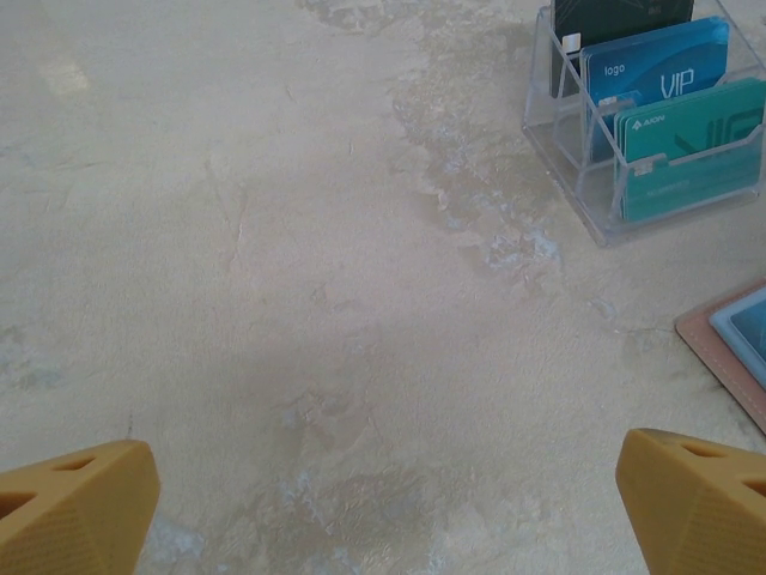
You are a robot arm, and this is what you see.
Q1. Suppose the gripper picks items starting from the bottom of the frame and working up. Which of the black card at (583, 23) or the teal card at (668, 134) does it pick second?
A1. the black card

Q2. Does the teal card at (668, 134) appear somewhere other than left of the photo's centre?
A2. yes

Q3. On a round trip from its current spot to the blue card at (652, 66) and back, does the gripper's return leg head left in the camera view?
A3. yes

